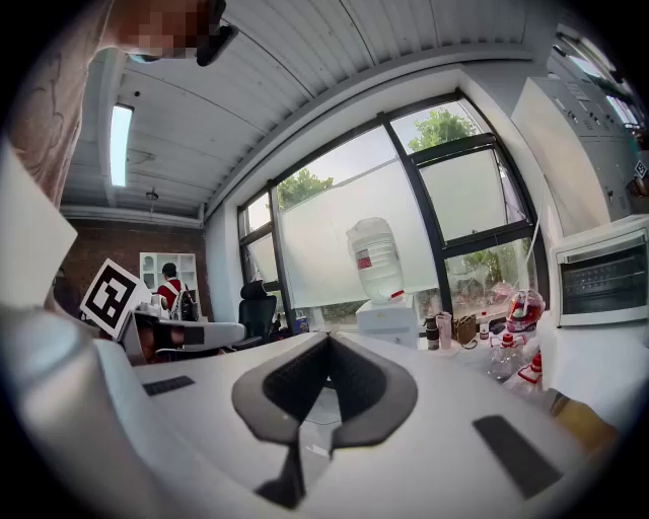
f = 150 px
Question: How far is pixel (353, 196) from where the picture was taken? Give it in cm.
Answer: Approximately 146.6 cm

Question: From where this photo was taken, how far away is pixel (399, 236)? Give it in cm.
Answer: Approximately 125.8 cm

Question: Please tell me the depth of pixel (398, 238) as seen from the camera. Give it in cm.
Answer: Approximately 126.3 cm

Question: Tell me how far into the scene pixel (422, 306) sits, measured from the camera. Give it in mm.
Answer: Approximately 1202 mm

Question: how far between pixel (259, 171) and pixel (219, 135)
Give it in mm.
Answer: Approximately 671 mm

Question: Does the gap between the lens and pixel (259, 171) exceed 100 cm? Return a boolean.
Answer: True

